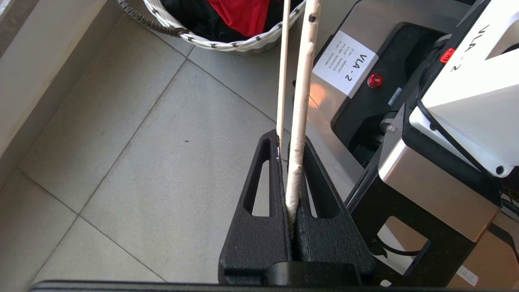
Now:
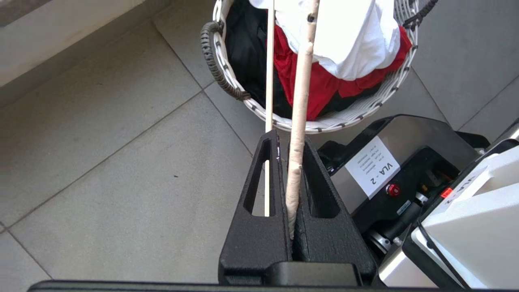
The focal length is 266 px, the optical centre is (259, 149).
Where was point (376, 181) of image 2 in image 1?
[352, 77]
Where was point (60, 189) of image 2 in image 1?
[103, 175]
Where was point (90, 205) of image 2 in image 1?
[128, 182]
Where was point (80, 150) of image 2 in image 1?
[108, 140]
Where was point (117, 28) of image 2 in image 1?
[100, 29]
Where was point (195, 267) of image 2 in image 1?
[228, 217]
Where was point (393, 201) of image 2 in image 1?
[379, 93]
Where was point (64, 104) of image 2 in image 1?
[85, 107]
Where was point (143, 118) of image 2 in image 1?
[146, 99]
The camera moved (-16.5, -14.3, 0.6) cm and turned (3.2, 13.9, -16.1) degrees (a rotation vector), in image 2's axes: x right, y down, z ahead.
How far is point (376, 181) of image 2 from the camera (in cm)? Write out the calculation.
Match in image 1: (352, 77)
Lens distortion: small
With the camera's turn undone = (352, 77) rotated by (-3.2, -13.9, 16.1) degrees = (297, 114)
Parallax in x = 297 - 376 = -79 px
Pixels from centre = 297 - 259 = 38 px
Depth = (focal length * move right - pixels from centre * move ahead) / parallax = (266 * (-16.5) - 38 * 0.6) / (-79) = (-4389 - 22.8) / (-79) = -4411.8 / (-79) = 55.8 cm
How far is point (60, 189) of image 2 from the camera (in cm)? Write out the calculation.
Match in image 1: (103, 175)
Lens distortion: small
With the camera's turn undone = (103, 175) rotated by (-3.2, -13.9, 16.1) degrees = (-4, 133)
Parallax in x = -4 - 60 = -64 px
Pixels from centre = -4 - 259 = -263 px
Depth = (focal length * move right - pixels from centre * move ahead) / parallax = (266 * (-16.5) - (-263) * 0.6) / (-64) = (-4389 - (-157.8)) / (-64) = -4231.2 / (-64) = 66.1 cm
